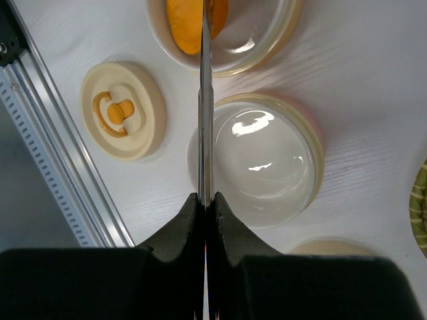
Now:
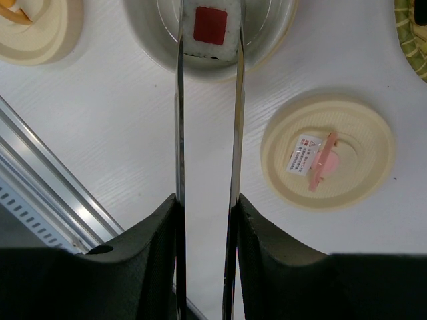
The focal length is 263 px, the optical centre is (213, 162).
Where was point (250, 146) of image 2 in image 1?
hidden
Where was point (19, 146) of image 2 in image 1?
[98, 201]
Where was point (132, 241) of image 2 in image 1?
on the gripper
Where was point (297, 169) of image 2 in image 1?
hidden
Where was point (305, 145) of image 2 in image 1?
hidden
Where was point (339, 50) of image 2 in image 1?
[362, 214]
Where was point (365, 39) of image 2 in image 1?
[386, 213]
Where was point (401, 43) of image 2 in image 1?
[414, 235]
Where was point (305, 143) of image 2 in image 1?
hidden
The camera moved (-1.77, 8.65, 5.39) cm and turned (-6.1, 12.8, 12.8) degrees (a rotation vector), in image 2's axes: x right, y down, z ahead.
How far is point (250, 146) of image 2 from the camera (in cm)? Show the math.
Match in image 1: hidden, so can't triangulate
Depth ≈ 26.2 cm
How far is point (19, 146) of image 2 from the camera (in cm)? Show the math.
Match in image 1: (98, 201)
Lens distortion: small
With the camera's turn undone = (98, 201) rotated by (6.1, -12.8, -12.8) degrees = (33, 210)
Parallax in y = 210 - 146 = 64 px
Pixels from centre = 210 - 162 = 48 px
Depth = (focal length * move down - pixels from centre * move ahead) / parallax = (263 * 8.65 - 48 * 5.39) / 64 = (2274.95 - 258.72) / 64 = 2016.23 / 64 = 31.5 cm
